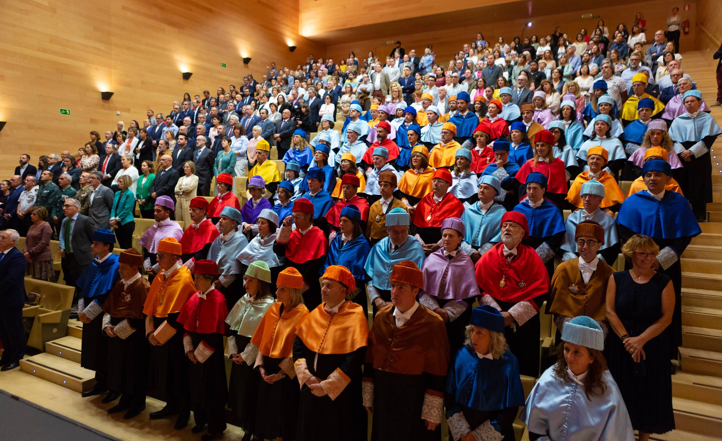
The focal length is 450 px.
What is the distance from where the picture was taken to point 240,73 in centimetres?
1767

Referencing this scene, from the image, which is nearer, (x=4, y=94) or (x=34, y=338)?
(x=34, y=338)

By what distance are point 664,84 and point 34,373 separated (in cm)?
1005

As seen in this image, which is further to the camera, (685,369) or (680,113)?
(680,113)

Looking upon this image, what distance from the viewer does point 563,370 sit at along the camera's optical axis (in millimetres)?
2414

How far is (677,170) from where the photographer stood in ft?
17.0

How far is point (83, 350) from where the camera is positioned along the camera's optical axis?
4812 mm

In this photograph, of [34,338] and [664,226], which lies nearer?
[664,226]

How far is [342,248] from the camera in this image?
429 cm

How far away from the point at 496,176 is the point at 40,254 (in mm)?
6916

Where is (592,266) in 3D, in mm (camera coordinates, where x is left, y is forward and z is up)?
(-1700, 3264, -338)

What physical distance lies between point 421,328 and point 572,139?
15.4 feet

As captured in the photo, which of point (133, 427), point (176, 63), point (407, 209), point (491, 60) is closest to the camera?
point (133, 427)

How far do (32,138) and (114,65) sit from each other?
3.37 m

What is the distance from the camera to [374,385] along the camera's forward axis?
303 centimetres

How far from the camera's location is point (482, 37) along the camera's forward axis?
44.6 feet

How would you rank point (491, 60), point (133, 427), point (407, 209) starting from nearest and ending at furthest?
point (133, 427) → point (407, 209) → point (491, 60)

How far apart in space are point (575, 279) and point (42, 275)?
24.9 ft

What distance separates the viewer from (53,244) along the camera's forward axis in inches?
313

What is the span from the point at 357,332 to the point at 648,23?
15689mm

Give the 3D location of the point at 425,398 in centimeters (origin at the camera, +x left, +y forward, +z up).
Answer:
(-42, 286, -114)

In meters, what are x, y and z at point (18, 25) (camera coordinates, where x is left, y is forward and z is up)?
(8.64, 11.23, 4.92)

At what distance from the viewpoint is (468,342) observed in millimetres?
2795
